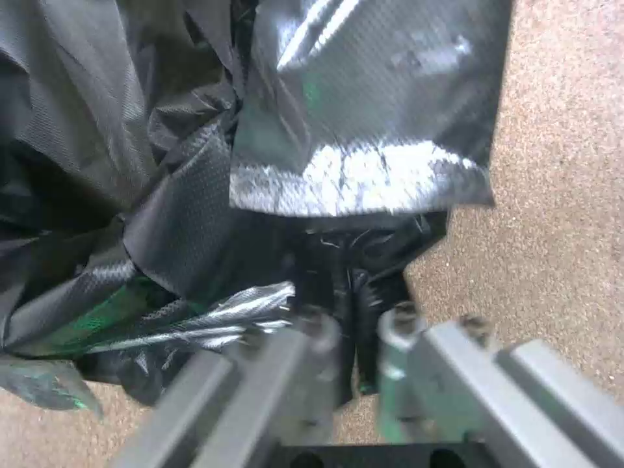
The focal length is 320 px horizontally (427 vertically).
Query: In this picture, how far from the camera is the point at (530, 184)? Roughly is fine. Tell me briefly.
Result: 305 mm from the camera.
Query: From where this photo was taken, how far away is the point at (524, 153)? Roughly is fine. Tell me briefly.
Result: 312 mm, roughly.
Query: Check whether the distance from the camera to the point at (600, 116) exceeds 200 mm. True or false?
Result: True.
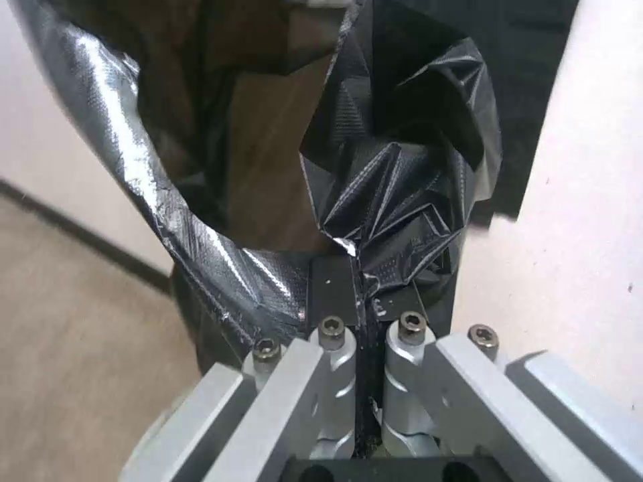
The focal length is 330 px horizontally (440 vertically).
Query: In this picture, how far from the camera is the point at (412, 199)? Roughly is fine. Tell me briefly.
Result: 130 mm from the camera.
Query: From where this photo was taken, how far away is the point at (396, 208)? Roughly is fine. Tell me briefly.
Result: 129 mm, roughly.
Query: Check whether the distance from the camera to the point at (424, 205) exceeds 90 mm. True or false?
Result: True.
